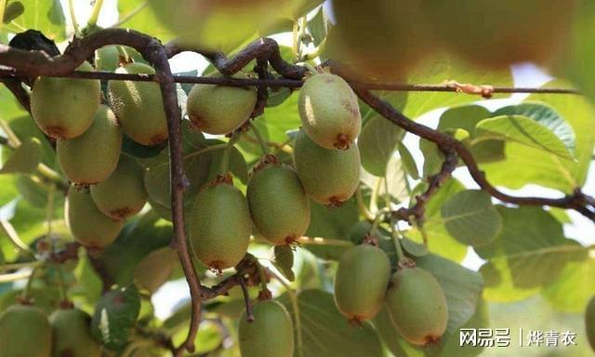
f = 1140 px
Q: What is the longest measurement of the fruit stem at <396, 241>?
A: It measures roughly 3.8 cm.
Q: Give me the width of the green kiwifruit at <219, 226>, please.
A: My estimate is 4.4 cm.
